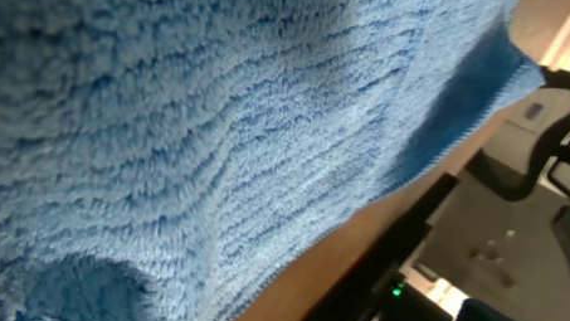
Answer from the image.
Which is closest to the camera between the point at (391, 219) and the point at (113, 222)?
point at (113, 222)

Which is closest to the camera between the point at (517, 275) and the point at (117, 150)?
point at (117, 150)

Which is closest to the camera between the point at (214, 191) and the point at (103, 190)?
point at (103, 190)

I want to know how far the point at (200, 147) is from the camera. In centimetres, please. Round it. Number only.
8

